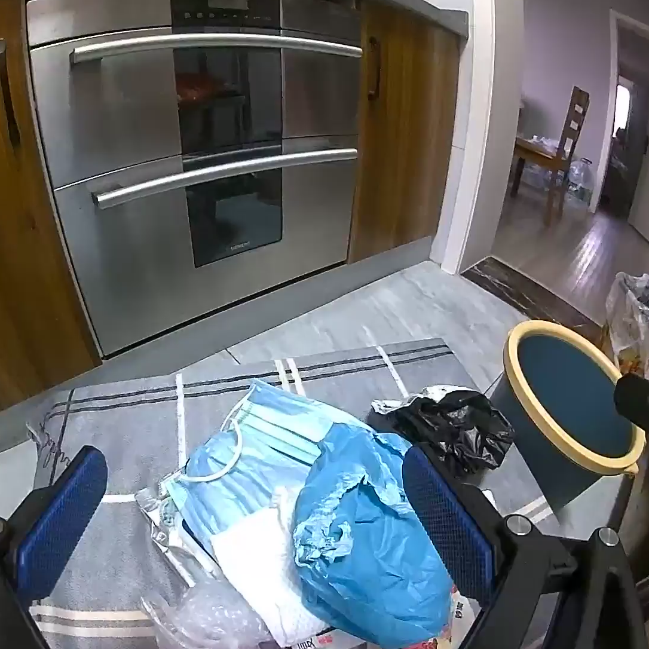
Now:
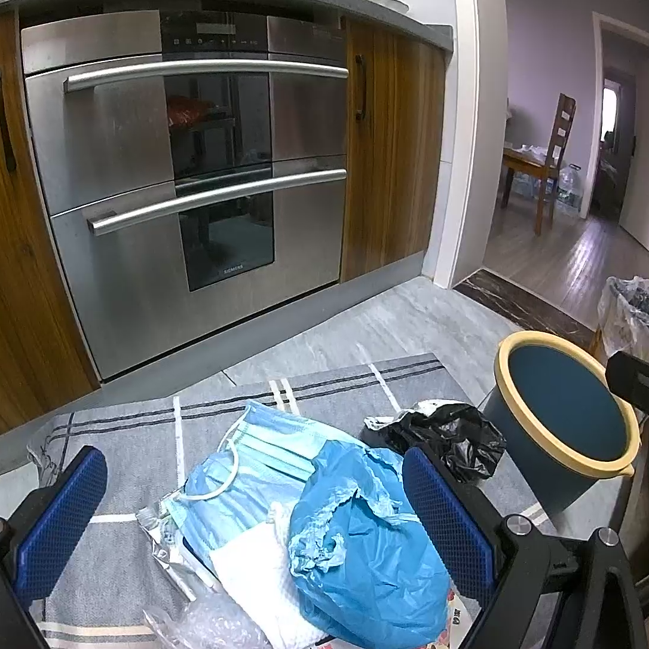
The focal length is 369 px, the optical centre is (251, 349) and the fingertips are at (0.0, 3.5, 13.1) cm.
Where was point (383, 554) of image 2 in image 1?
[389, 544]
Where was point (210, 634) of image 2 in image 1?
[209, 623]
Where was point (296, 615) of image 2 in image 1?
[298, 604]
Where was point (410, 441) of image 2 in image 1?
[419, 428]
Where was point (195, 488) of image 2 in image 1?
[196, 469]
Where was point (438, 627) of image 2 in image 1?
[440, 620]
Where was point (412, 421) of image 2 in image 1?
[421, 406]
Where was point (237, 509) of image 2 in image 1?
[240, 492]
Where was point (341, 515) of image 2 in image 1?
[348, 502]
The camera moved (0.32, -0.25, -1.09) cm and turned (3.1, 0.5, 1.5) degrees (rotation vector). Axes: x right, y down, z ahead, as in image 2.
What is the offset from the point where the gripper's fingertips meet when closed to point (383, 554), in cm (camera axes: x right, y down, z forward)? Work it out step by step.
Match in image 1: (389, 544)
Lens distortion: large, but it has little effect on this depth
Corrected for the turn = (389, 544) rotated by (-3.1, -0.5, -1.5) degrees = (395, 566)
Parallax in x = 395 − 383 = 12 px
Pixels from centre = 395 − 251 = 144 px
Depth = (focal length × move right − pixels from centre × move ahead) ÷ parallax = (369 × 0.32 − 144 × (-1.09)) ÷ 12 = (118.08 − (-156.96)) ÷ 12 = 275.04 ÷ 12 = 22.9 cm
Right of the camera ≈ 9.8 cm
Down from the camera ≈ 15.2 cm
From the fingertips = (right, down, depth) − fingertips = (9.8, 15.2, 22.9) − (0.0, 3.5, 13.1) = (9.8, 11.7, 9.8) cm
Would the fingertips close on that exact spot? no
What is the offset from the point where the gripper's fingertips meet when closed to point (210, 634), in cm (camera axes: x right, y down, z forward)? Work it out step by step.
Match in image 1: (209, 623)
Lens distortion: too large to triangulate
Depth by eye ≈ 17.4 cm
Right of the camera ≈ -2.5 cm
Down from the camera ≈ 17.4 cm
From the fingertips = (right, down, depth) − fingertips = (-2.5, 17.4, 17.4) − (0.0, 3.5, 13.1) = (-2.5, 13.9, 4.3) cm
Would the fingertips close on that exact spot? no
